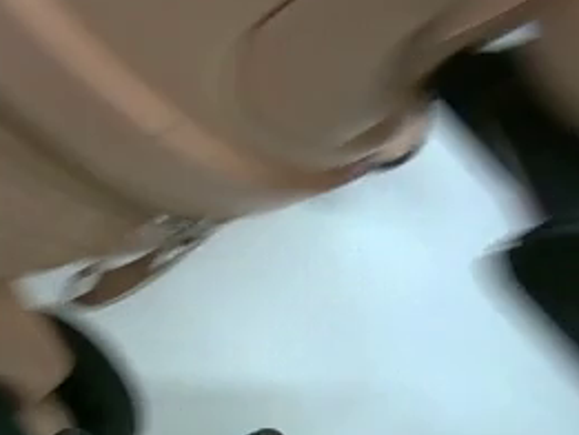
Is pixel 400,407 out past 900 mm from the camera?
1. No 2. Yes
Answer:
1
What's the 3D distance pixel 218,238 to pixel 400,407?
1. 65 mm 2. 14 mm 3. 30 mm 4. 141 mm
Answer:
4
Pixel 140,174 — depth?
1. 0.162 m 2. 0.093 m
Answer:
1
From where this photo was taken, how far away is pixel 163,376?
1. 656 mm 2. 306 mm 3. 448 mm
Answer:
2
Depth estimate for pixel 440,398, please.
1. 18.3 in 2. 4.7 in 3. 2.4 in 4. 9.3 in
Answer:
1
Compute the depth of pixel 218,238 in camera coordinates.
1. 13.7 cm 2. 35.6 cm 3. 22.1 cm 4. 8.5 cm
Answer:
2
